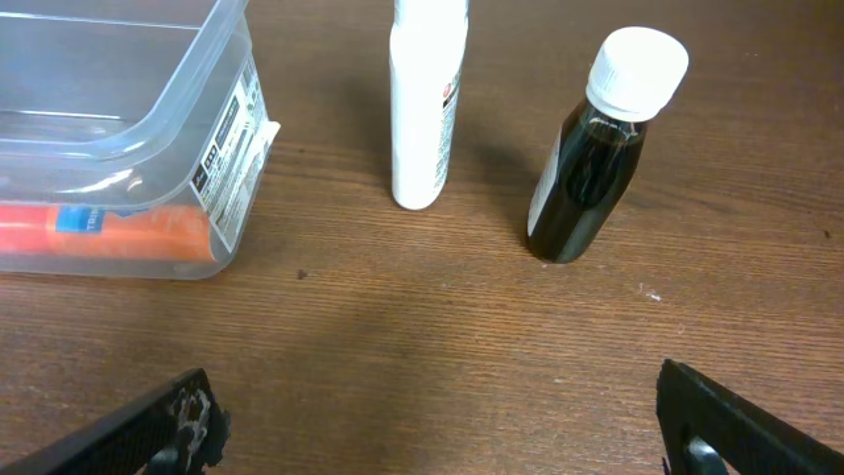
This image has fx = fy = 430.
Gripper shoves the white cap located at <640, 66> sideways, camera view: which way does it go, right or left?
Right
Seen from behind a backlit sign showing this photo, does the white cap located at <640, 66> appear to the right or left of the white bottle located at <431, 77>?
Left
